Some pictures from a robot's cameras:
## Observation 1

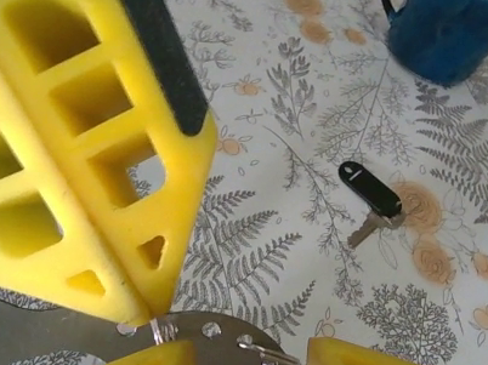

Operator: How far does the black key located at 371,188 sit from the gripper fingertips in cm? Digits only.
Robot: 23.4
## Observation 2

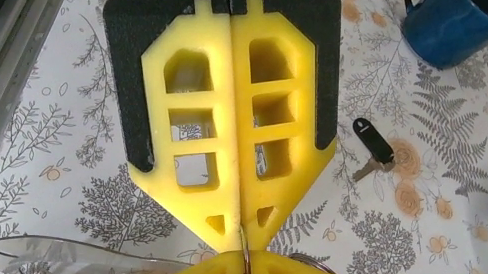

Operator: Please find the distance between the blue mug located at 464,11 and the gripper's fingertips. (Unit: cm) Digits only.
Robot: 38.4
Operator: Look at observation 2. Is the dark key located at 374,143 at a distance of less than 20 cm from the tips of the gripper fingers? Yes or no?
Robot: no
